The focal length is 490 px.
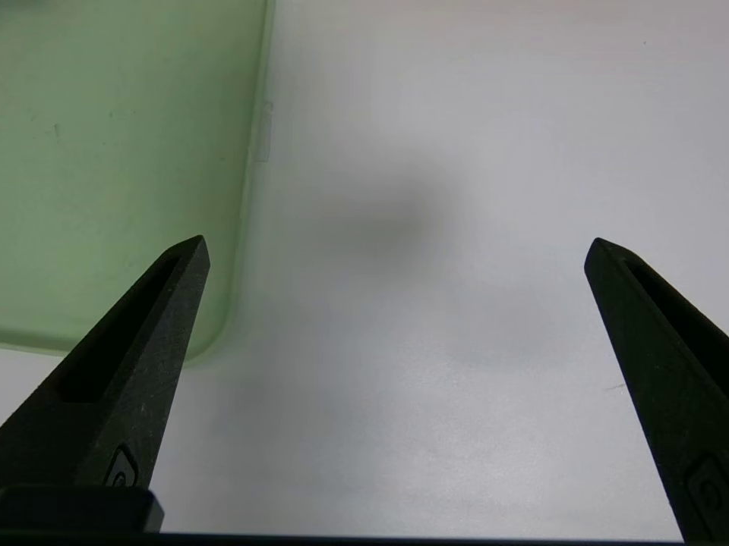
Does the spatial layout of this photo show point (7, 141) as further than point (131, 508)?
Yes

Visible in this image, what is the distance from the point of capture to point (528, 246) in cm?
25.3

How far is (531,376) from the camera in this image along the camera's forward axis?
0.25 meters

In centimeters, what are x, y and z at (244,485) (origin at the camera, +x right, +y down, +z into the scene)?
(-6.2, 11.0, 25.1)

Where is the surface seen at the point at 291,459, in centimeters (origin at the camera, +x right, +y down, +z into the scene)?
(-3.8, 9.6, 25.1)

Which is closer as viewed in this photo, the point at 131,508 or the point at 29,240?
the point at 131,508

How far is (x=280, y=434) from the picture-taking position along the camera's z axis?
252 millimetres

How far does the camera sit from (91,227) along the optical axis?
9.93 inches

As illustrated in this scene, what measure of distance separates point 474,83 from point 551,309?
0.12m

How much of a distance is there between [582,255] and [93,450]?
241 mm

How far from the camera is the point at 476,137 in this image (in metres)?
0.25

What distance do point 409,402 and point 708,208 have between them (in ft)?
0.59

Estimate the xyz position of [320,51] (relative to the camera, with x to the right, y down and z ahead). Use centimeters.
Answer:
(-2.3, -11.6, 25.6)

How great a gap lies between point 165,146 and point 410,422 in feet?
0.62

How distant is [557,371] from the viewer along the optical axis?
0.824 feet

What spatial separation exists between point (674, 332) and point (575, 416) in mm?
185

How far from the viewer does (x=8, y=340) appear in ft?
0.82

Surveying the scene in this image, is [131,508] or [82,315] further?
[82,315]

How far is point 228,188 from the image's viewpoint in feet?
0.83

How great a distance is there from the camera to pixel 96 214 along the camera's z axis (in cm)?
25.2

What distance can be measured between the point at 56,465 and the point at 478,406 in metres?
0.22
